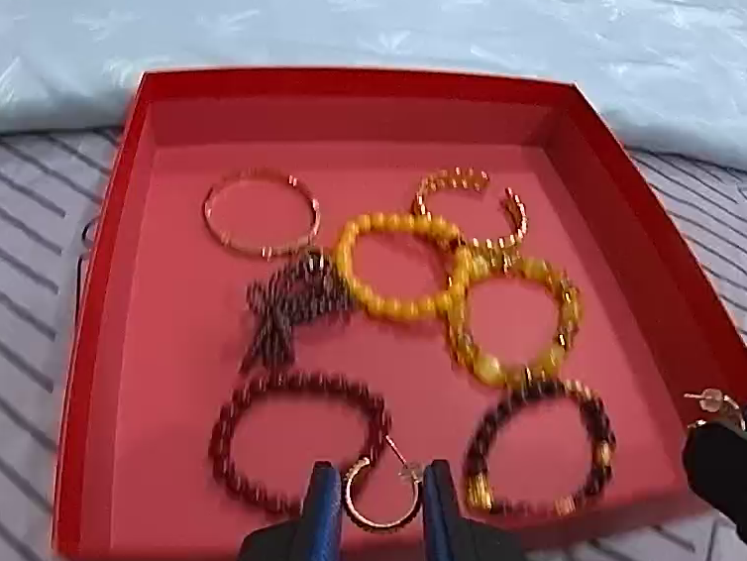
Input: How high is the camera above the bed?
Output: 7.9in.
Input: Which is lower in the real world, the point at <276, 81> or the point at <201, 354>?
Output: The point at <201, 354>.
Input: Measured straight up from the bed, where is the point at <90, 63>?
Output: 1.5in.
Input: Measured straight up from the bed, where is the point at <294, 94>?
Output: 1.2in.
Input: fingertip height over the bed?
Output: 3.0in.
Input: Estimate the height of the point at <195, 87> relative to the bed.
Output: 1.5in.
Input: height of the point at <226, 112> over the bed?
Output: 0.8in.
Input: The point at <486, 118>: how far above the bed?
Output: 0.7in.
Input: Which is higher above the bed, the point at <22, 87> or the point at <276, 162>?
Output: The point at <22, 87>.
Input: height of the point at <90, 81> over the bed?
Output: 1.4in.
